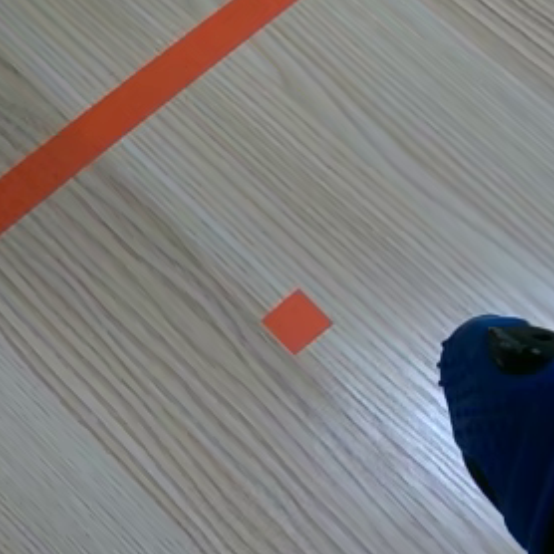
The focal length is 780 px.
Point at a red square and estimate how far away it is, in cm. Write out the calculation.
Position in the image: (293, 321)
Edges: (279, 305), (314, 340)
Span in pixels = √((314 − 279)² + (340 − 305)²) = 49 px
Actual span ≈ 1.9 cm
Distance from the camera = focal length × actual span ÷ span in pixels = 780 × 1.9 ÷ 49 = 30.2 cm
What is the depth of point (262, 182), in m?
0.318
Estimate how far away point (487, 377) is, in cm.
10.1
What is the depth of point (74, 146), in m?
0.322
